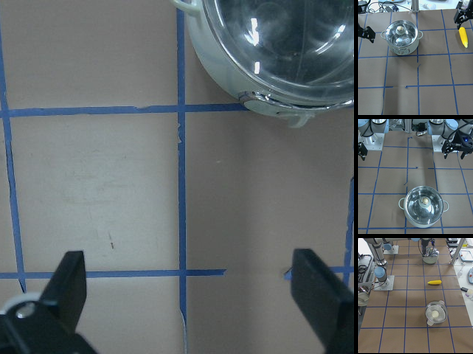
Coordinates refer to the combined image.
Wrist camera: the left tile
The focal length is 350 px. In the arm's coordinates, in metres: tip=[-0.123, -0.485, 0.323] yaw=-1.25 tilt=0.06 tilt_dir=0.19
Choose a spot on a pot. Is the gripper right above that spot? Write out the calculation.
Pot: pixel (291, 51)
Spot straight below the gripper: (175, 169)
Offset right in the image ≈ 0.137 m
Offset up in the image ≈ 0.144 m
Image right, in the arm's axes = (cos(yaw), sin(yaw)) = (cos(-1.25), sin(-1.25)) = (0.315, -0.949)
Image up, in the arm's axes = (-sin(yaw), cos(yaw)) = (0.949, 0.315)
Move = offset right × image right + offset up × image up = 0.137 × (0.315, -0.949) + 0.144 × (0.949, 0.315) = (0.180, -0.085) m
New position = tip + move = (-0.123, -0.485) + (0.180, -0.085) = (0.057, -0.570) m
Distance to move = √(0.180² + (-0.085)²) = 0.199 m
Lined up (within 0.02 m)? 0.199 ≥ 0.02, so no
